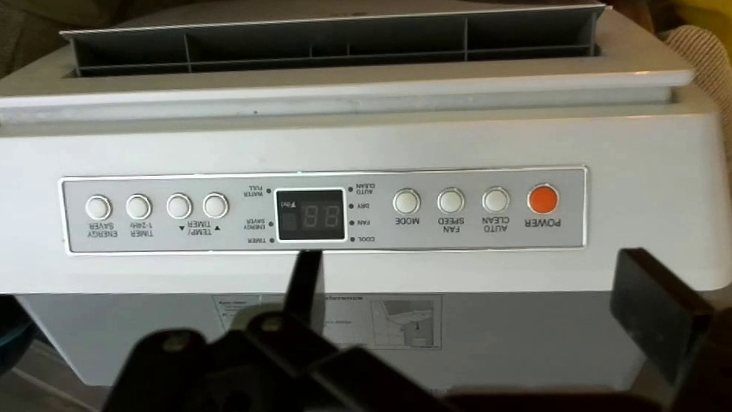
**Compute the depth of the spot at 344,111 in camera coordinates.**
I'd say 13 inches.

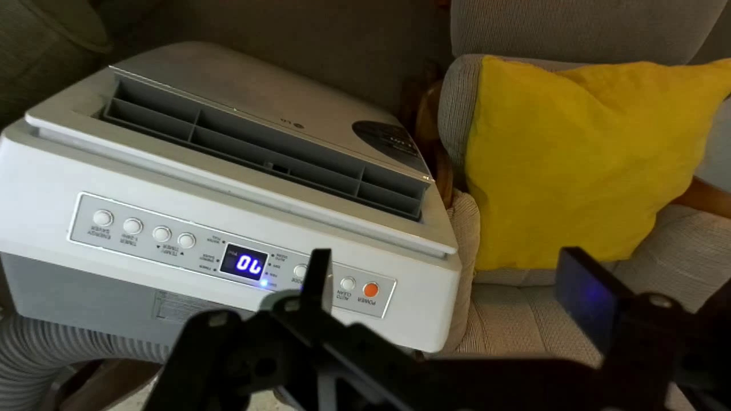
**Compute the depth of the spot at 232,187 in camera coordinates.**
I'd say 16 inches.

